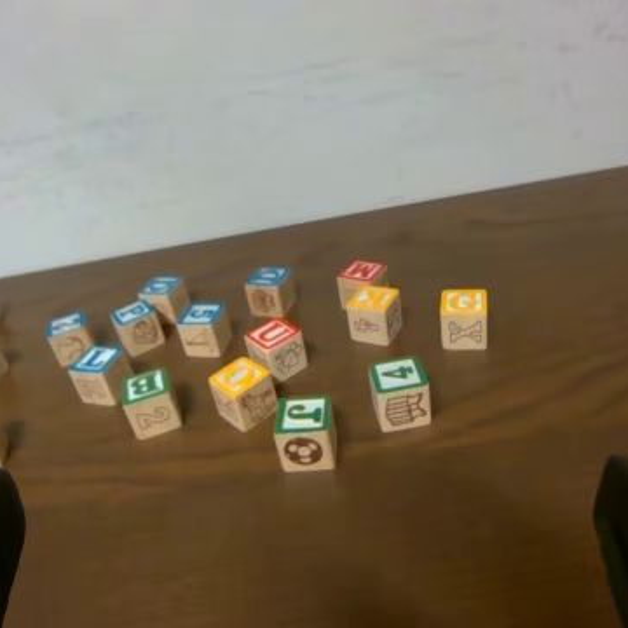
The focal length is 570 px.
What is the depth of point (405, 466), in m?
0.313
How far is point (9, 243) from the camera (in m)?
0.625
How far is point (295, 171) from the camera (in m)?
0.600
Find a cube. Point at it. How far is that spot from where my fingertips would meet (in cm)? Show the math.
Where the fingertips would meet: pixel (296, 519), depth ≈ 9.5 cm
Cube: pixel (398, 375), depth ≈ 33.1 cm
Ahead = object depth − fingertip depth = 33.1 − 9.5 = 23.6 cm
Right of the fingertips ≈ 5.9 cm
Down from the fingertips ≈ 0.3 cm
Distance = √(ahead² + right² + down²) = √(23.6² + 5.9² + 0.3²) = 24.3 cm
